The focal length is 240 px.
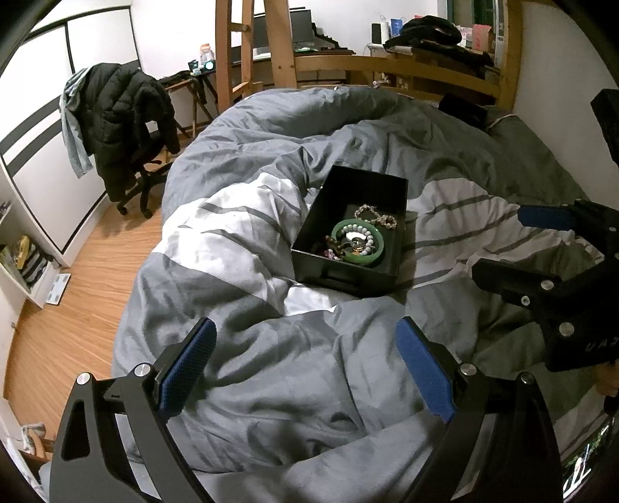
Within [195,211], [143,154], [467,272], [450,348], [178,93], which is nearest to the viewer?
[450,348]

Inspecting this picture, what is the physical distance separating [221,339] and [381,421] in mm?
150

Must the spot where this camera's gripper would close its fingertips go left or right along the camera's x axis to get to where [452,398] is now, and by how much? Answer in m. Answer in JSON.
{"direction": "right", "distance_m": 0.049}

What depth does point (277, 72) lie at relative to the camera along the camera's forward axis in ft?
2.532

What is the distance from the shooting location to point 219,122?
0.496m

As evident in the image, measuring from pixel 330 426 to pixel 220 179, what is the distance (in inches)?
14.18

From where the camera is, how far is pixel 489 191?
0.385m

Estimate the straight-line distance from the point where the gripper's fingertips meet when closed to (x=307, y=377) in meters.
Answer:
0.073

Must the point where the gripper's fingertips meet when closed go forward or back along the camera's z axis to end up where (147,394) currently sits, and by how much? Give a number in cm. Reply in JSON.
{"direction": "back", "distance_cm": 7.3}

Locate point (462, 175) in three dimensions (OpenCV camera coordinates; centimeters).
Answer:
(28.5, -15.1, 35.2)

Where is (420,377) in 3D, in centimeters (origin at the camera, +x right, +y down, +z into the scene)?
(4.8, 5.1, 8.4)

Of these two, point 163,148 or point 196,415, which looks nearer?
point 196,415

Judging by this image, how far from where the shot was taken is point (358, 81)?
5.023 ft

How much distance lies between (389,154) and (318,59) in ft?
2.268

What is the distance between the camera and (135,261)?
1.088 m

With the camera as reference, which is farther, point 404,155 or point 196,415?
point 404,155

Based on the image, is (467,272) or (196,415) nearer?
(196,415)

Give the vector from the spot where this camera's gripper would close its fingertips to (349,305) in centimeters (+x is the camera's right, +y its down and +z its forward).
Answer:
(4.6, 1.7, 12.3)

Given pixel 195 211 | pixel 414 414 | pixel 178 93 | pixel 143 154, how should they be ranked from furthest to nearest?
pixel 178 93 → pixel 143 154 → pixel 195 211 → pixel 414 414

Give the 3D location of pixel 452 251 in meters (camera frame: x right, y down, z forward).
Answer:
(0.220, -0.010, 0.314)

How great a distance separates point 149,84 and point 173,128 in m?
0.429

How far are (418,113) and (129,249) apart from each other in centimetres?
154.8

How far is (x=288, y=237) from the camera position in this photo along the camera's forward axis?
301mm

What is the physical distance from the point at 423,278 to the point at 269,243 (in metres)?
0.203

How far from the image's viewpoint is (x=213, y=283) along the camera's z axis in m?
0.194

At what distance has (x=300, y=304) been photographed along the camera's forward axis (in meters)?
0.266

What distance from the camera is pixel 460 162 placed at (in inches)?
15.57
